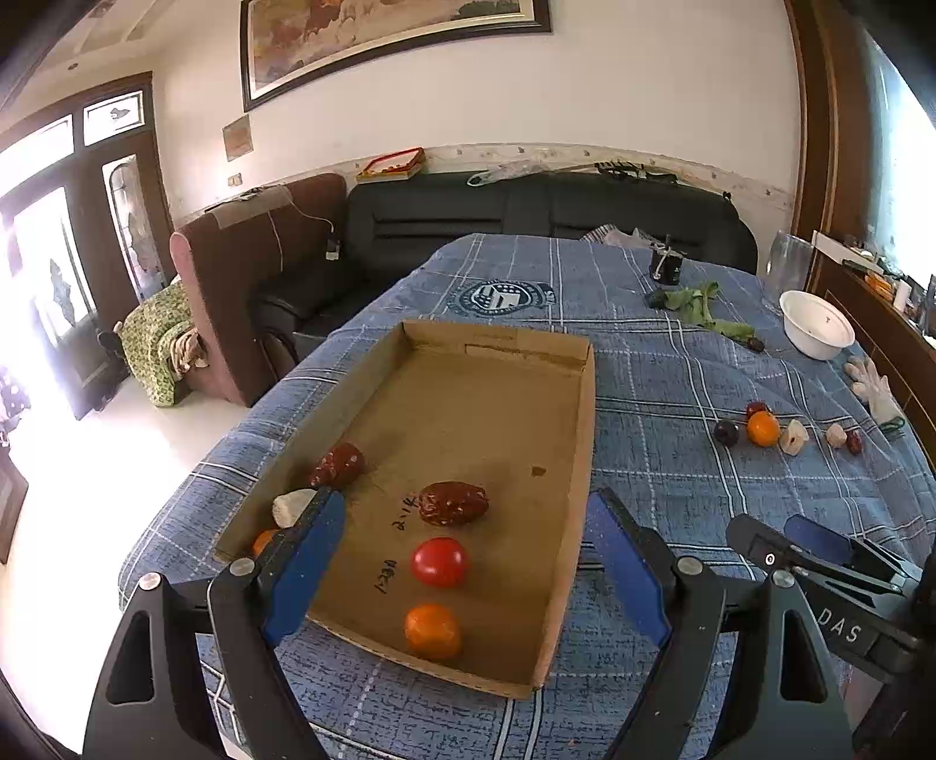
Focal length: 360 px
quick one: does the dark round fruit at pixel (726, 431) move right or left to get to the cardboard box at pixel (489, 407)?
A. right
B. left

B

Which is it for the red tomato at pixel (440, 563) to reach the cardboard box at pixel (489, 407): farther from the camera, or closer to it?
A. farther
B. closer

A

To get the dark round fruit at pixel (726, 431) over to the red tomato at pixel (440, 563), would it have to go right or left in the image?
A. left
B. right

A

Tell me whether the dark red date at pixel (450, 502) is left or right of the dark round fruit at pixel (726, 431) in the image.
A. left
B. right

A

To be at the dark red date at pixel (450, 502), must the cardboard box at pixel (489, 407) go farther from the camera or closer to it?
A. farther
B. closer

B

